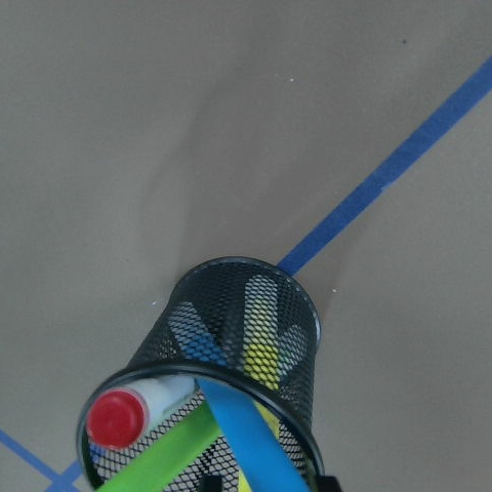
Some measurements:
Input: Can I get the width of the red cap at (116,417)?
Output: I'd say 0.017 metres.
